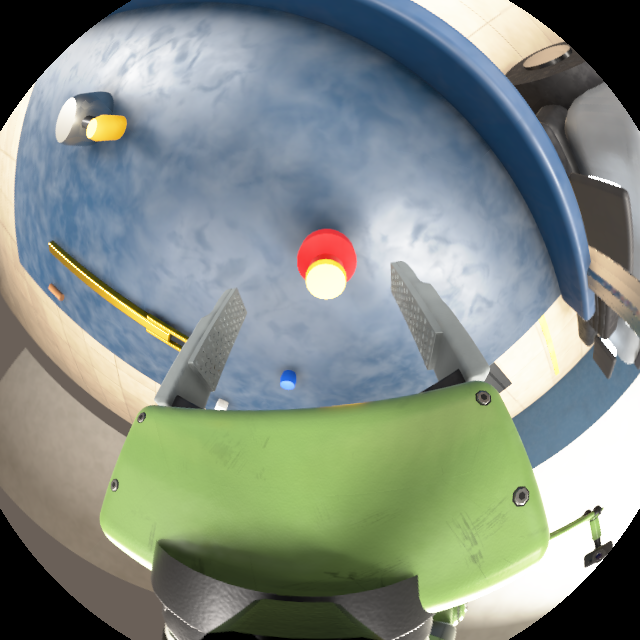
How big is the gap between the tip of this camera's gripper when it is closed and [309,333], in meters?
0.130

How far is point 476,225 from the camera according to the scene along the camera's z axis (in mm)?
177

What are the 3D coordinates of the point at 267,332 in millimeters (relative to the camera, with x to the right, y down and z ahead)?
(-65, 15, 271)

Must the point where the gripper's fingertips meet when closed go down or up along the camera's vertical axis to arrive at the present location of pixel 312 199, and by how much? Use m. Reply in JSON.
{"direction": "up", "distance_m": 0.086}

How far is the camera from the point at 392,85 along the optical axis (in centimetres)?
10.8

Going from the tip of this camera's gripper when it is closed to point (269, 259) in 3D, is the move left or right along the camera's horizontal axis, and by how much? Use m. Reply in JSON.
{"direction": "left", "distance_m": 0.046}

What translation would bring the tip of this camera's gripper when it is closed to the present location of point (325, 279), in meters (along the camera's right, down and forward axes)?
(0.008, -0.006, -0.001)

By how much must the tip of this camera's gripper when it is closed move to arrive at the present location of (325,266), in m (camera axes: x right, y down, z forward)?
(0.008, -0.013, -0.006)

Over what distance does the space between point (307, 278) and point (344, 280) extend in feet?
0.079

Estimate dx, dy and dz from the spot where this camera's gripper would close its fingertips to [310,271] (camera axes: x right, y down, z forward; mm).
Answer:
(-2, -10, -4)

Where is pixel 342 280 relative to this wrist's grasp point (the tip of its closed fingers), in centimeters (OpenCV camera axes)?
(1.9, -0.5, -0.1)

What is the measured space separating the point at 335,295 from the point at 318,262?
25 millimetres

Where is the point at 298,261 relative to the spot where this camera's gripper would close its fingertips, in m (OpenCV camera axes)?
(-0.013, -0.026, 0.029)

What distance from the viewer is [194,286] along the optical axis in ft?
0.771

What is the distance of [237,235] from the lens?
7.87 inches

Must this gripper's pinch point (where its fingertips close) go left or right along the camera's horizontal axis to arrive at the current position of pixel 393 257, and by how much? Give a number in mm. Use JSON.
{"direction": "right", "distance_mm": 77}

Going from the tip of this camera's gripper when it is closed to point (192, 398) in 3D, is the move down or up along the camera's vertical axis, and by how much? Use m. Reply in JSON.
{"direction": "down", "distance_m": 0.057}

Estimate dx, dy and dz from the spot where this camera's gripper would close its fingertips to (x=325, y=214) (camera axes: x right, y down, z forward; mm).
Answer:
(9, -74, 42)

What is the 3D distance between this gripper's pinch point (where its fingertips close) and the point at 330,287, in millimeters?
12

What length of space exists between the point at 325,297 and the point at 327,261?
25 mm
